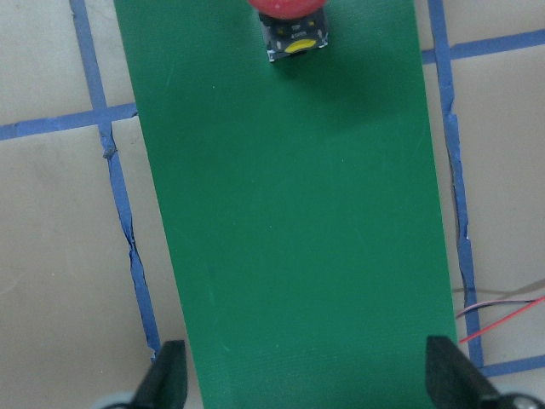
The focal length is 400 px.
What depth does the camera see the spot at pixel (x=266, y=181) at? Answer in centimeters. 21.3 centimeters
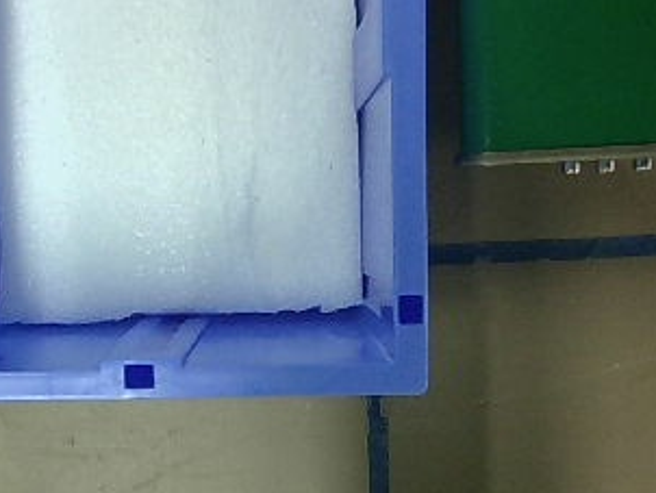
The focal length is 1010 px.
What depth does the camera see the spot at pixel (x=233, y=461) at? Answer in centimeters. 48.7 centimeters
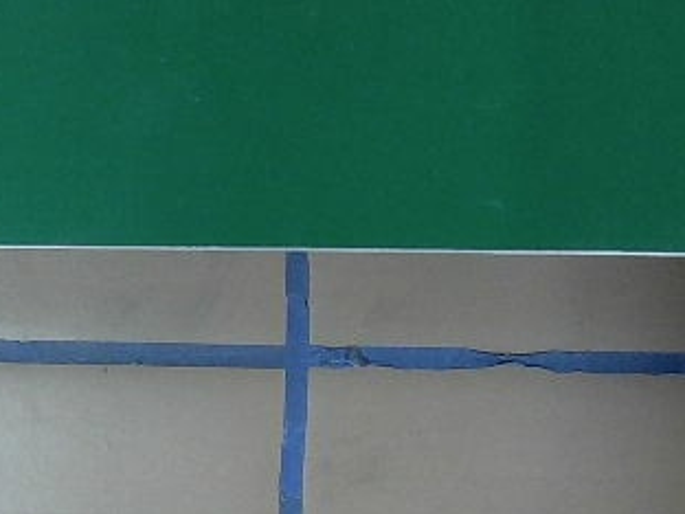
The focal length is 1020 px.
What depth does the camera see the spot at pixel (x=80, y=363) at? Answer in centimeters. 42.9 centimeters
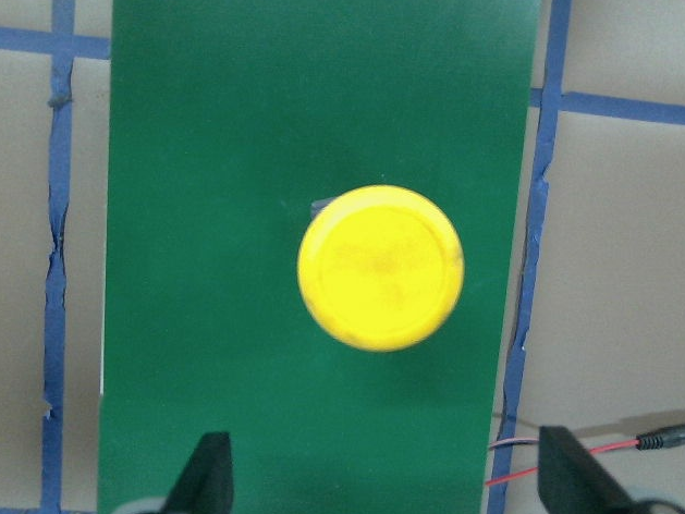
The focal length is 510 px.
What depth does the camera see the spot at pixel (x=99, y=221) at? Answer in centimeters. 24.8 centimeters
